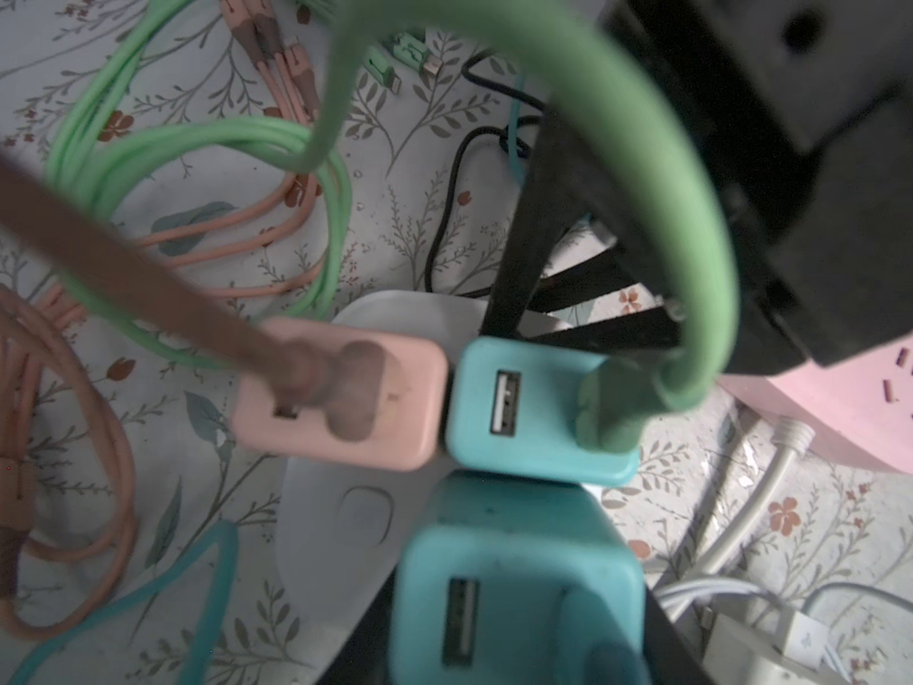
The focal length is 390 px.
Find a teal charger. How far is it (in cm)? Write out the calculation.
Position in the image: (519, 597)
Endpoints: (396, 578), (642, 578)
Apparent size = 642 - 396 = 246 px
True size ≈ 3.9 cm
Distance from the camera = focal length × true size / apparent size = 390 × 3.9 / 246 = 6.2 cm
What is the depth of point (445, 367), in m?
0.071
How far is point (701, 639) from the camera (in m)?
0.145
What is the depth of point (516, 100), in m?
0.172
